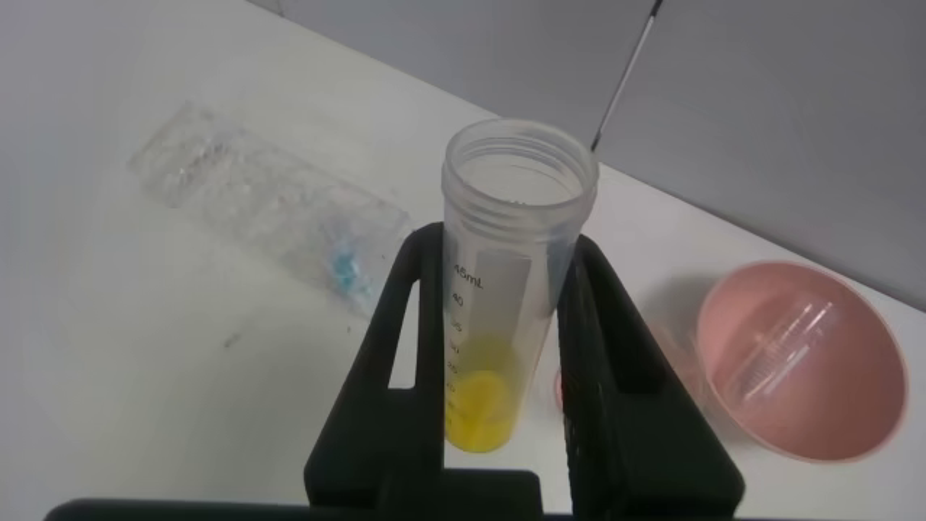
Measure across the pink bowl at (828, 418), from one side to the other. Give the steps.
Real span ≈ 13.6 cm
Edges: (739, 425), (865, 299)
Apparent span = √((865 - 739)² + (425 - 299)²) = 178 px
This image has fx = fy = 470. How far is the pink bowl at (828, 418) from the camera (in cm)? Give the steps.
Depth = focal length × real span / apparent span = 470 × 13.6 / 178 = 35.9 cm
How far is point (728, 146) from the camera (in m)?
0.386
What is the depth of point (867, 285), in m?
0.440
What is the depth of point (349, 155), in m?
0.489
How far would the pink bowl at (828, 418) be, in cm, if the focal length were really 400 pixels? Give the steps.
Depth = focal length × real span / apparent span = 400 × 13.6 / 178 = 30.6 cm
